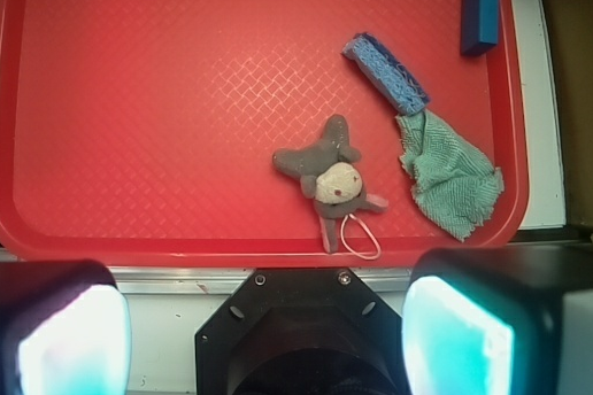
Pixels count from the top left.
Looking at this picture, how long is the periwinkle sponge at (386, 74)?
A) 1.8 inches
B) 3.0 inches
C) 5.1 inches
B
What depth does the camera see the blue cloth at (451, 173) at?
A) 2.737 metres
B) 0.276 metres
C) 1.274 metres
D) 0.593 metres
B
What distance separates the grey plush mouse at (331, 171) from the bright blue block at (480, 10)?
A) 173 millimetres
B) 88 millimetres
A
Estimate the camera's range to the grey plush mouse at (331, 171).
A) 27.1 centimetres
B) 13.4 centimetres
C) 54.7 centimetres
A
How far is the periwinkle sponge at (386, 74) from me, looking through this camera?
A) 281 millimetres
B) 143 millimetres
A
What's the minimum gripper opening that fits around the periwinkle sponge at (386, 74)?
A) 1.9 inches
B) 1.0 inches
B
